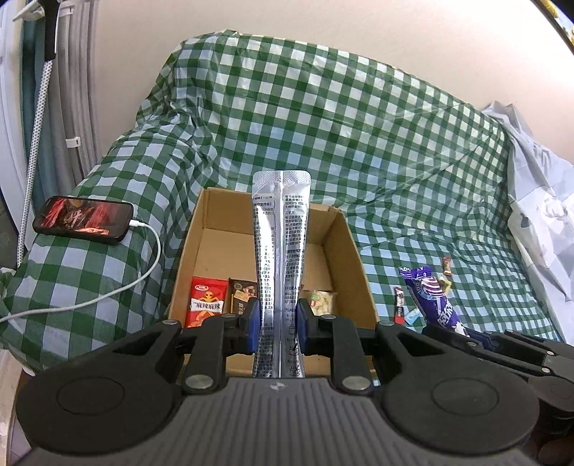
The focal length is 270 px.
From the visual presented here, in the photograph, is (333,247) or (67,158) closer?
(333,247)

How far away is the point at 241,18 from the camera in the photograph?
598 millimetres

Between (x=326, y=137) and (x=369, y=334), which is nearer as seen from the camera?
(x=369, y=334)

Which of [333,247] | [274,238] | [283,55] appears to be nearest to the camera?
[274,238]

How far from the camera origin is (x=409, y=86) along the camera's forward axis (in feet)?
2.051

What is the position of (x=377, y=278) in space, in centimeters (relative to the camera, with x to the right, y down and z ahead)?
(22.8, 8.9, 58.7)

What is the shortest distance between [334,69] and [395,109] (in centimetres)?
21.2

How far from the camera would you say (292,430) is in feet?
0.145

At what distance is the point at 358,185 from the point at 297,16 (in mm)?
569

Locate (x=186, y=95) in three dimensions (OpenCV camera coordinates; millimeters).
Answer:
(-245, -383, 602)

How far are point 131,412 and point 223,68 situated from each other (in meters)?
0.729

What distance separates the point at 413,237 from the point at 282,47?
0.651 metres

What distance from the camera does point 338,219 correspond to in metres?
0.526

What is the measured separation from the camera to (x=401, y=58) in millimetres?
677

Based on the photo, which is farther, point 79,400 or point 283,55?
point 283,55

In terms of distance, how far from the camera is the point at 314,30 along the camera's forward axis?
0.630 meters

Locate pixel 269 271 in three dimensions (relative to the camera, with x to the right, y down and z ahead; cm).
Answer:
(-0.5, 1.6, 13.8)

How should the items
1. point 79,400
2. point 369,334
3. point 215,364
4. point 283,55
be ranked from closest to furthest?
point 79,400 < point 215,364 < point 369,334 < point 283,55

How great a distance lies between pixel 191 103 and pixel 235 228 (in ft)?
1.221

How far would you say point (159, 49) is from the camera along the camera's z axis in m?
0.640

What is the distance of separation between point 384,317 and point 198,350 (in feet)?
1.679

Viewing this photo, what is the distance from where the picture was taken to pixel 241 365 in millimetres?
351

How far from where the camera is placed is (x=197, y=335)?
91mm
